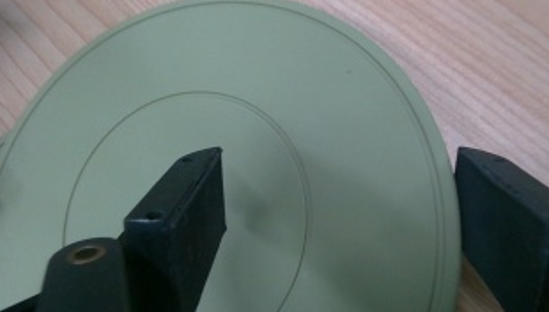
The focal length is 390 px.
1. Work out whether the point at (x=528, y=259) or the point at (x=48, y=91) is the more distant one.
point at (x=48, y=91)
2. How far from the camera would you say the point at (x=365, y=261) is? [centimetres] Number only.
10.2
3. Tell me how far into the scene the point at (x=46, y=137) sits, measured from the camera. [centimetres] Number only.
14.4
